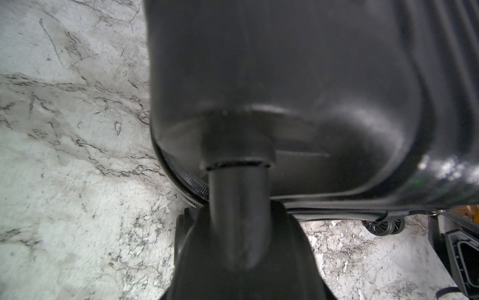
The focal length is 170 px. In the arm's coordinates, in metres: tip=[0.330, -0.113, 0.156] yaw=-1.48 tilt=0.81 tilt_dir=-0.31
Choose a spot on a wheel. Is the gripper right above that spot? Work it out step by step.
Wheel: pixel (380, 228)
Spot straight below the gripper: (244, 248)
Error right in the image ≈ 0.280 m
Error up in the image ≈ -0.016 m (measured parallel to the ground, though from here the point appears above the landing spot)
Image right, in the arm's axes = (cos(yaw), sin(yaw)) = (cos(-1.48), sin(-1.48)) = (0.091, -0.996)
Image up, in the arm's axes = (-sin(yaw), cos(yaw)) = (0.996, 0.091)
Move = error right × image right + error up × image up = 0.280 × (0.091, -0.996) + (-0.016) × (0.996, 0.091) = (0.010, -0.280) m
Goal = tip + move = (0.330, -0.113) + (0.010, -0.280) = (0.340, -0.393) m
Distance to move = √(0.010² + (-0.280)²) = 0.280 m
Lined up (within 0.02 m)? 0.280 ≥ 0.02, so no
